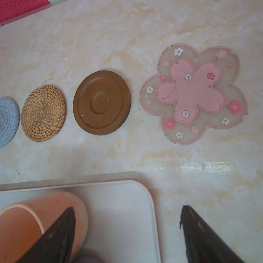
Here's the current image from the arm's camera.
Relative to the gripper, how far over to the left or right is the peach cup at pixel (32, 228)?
Left by 13.7 centimetres.
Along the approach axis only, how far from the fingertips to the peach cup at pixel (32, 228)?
Around 7.2 centimetres.
